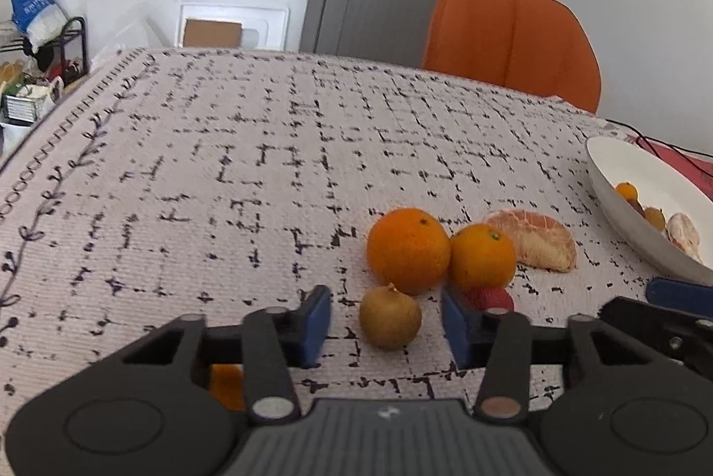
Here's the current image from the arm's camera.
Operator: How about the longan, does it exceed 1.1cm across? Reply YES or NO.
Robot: YES
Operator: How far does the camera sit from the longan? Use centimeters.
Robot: Around 15.4cm
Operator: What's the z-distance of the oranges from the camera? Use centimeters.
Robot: Around 17.5cm
